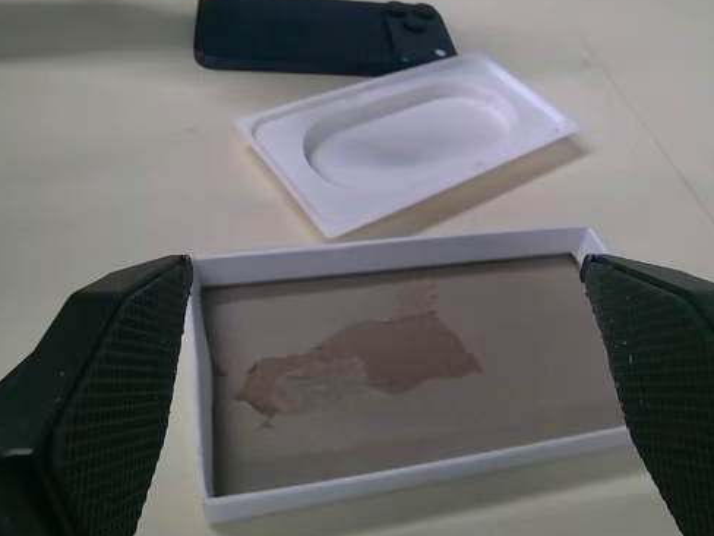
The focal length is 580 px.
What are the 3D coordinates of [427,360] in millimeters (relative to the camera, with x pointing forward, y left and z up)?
(234, -28, -37)

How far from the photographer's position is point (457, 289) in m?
0.258

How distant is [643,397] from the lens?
85 millimetres

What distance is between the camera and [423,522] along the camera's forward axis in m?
0.195

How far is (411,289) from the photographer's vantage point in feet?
0.837

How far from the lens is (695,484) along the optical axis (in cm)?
7.4

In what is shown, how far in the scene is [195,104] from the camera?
316 mm

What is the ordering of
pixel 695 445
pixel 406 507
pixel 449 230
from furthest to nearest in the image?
pixel 449 230 > pixel 406 507 > pixel 695 445

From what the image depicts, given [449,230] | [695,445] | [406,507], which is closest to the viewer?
[695,445]

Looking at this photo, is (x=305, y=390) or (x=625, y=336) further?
(x=305, y=390)

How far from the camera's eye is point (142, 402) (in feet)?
0.248

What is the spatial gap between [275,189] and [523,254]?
0.123 metres

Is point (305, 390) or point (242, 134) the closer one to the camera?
point (305, 390)

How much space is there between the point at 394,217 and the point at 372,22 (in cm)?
16.5

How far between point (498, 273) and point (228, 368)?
127 mm

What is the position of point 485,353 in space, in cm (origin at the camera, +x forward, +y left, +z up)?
(23.8, -5.2, -3.5)

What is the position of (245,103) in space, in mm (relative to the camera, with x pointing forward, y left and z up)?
(322, 64, 94)

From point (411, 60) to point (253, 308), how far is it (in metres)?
0.198

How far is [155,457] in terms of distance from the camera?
0.080 meters

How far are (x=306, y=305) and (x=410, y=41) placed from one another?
20.9 cm

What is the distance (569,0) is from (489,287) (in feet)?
1.029

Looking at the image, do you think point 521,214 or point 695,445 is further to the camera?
point 521,214

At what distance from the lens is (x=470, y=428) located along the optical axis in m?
0.216
